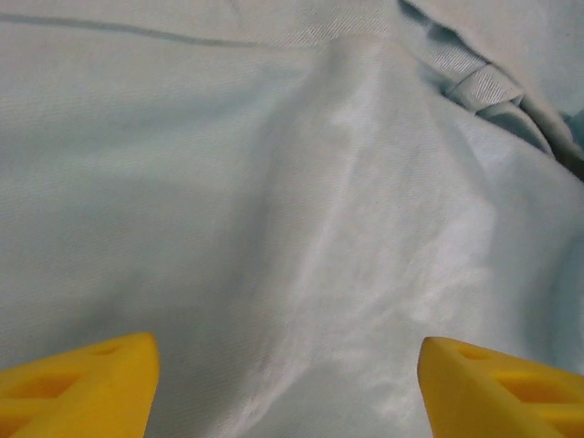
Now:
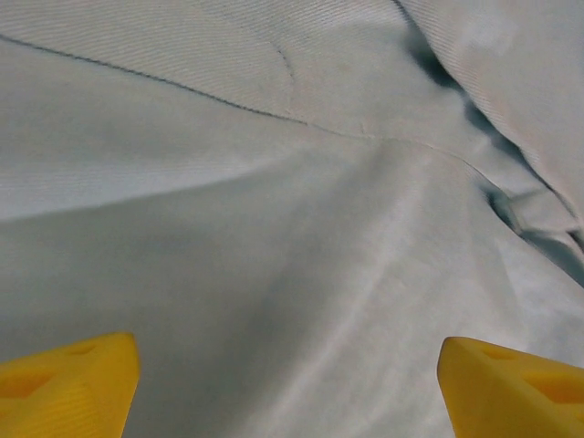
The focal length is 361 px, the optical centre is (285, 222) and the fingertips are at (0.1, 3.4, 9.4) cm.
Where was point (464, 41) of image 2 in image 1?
out of view
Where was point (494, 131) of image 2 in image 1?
[426, 21]
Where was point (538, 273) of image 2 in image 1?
[499, 145]
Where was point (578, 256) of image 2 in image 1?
[529, 123]
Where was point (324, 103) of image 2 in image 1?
[268, 22]
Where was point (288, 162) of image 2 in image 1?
[246, 81]
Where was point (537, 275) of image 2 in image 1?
[499, 147]
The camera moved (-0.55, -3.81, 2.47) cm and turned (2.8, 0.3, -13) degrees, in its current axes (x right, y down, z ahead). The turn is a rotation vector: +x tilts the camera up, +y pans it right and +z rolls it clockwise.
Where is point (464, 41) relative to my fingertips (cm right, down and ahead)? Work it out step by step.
Same point in image 1: out of view, so can't triangulate
Depth: about 19.2 cm
Right of the camera: about 9.7 cm
Down from the camera: about -9.8 cm
Offset = (right, down, depth) - fingertips = (9.7, -9.8, 19.2) - (0.1, 3.4, 9.4) = (9.6, -13.2, 9.8) cm
Between the fingers? no
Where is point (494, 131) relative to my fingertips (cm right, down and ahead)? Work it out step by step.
Same point in image 1: (426, 21)
Lens distortion: small
With the camera's turn undone = (426, 21) rotated by (-2.8, -0.3, 13) degrees = (459, 79)
Disparity in y = 79 - 131 = -52 px
Pixels from centre = 79 - 222 = -143 px
Depth = (focal length * move down - pixels from centre * move ahead) / disparity = (361 * (-3.81) - (-143) * 2.47) / (-52) = (-1375.41 - (-353.21)) / (-52) = -1022.2 / (-52) = 19.7 cm
Right of the camera = (x - centre x) * depth / focal length = (494 - 285) * 19.7 / 361 = 11.4 cm
Down from the camera = (y - centre y) * depth / focal length = (131 - 222) * 19.7 / 361 = -5.0 cm
Offset = (right, down, depth) - fingertips = (11.4, -5.0, 19.7) - (0.1, 3.4, 9.4) = (11.3, -8.4, 10.3) cm
Between the fingers? no
